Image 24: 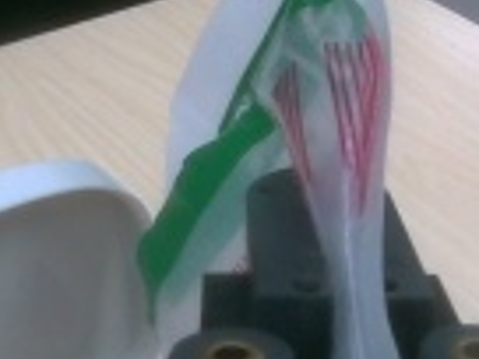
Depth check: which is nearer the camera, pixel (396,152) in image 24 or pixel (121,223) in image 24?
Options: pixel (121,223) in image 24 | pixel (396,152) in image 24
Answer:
pixel (121,223) in image 24
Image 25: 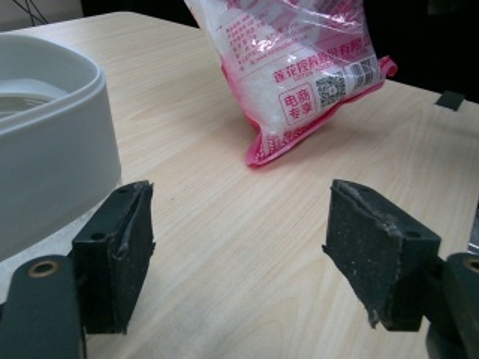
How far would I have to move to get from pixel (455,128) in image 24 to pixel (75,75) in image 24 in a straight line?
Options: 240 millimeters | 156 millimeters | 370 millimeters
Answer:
240 millimeters
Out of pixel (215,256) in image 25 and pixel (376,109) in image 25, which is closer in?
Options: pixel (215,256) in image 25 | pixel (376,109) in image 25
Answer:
pixel (215,256) in image 25
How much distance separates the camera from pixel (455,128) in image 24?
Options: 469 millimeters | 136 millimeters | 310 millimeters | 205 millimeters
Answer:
469 millimeters
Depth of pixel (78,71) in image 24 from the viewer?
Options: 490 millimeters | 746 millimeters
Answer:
490 millimeters
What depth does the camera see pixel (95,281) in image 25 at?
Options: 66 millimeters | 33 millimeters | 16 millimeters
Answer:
66 millimeters
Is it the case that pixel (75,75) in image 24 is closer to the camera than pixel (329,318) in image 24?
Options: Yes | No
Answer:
No
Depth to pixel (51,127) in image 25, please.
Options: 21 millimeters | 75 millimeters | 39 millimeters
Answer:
75 millimeters
